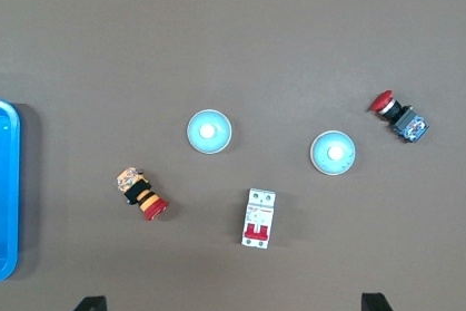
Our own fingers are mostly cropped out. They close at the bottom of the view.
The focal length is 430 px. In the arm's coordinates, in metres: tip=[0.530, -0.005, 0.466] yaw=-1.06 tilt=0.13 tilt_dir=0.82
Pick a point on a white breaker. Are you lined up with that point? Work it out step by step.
White breaker: at (261, 200)
Spot straight below the gripper: (265, 188)
Error right in the image ~ -0.004 m
Error up in the image ~ -0.011 m
Image right, in the arm's axes = (cos(yaw), sin(yaw)) = (cos(-1.06), sin(-1.06)) = (0.489, -0.872)
Image up, in the arm's axes = (-sin(yaw), cos(yaw)) = (0.872, 0.489)
Move = error right * image right + error up * image up = -0.004 * (0.489, -0.872) + (-0.011) * (0.872, 0.489) = (-0.012, -0.002) m
Goal = tip + move = (0.530, -0.005) + (-0.012, -0.002) = (0.518, -0.007) m
Length of the move = sqrt((-0.012)**2 + (-0.002)**2) = 0.012 m
Lined up (within 0.02 m)? 0.012 < 0.02, so yes
